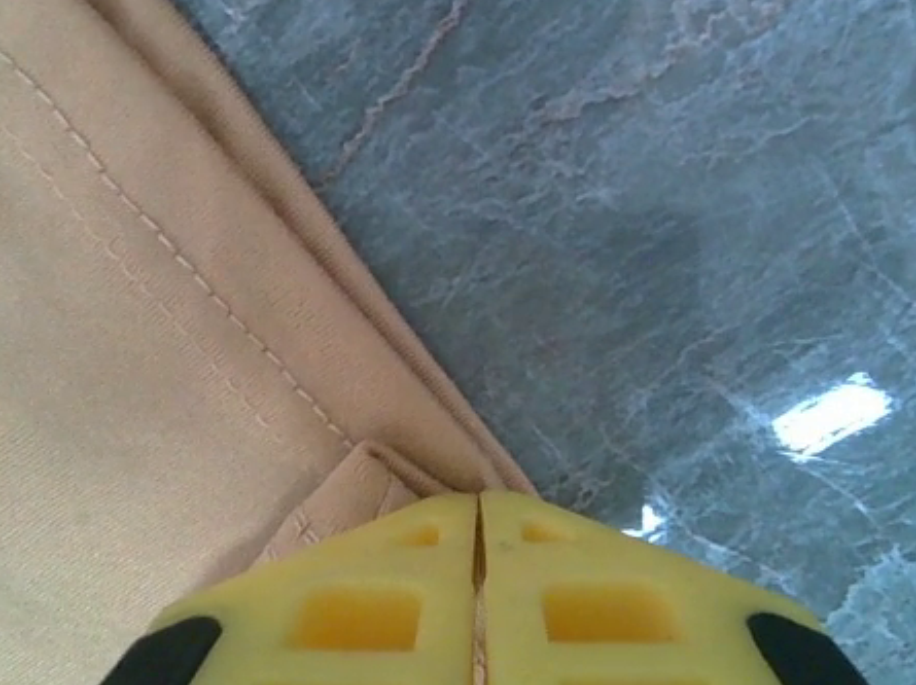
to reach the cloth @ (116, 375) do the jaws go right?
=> no
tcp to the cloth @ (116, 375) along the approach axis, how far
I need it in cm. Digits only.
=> 0.6
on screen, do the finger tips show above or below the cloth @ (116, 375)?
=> below
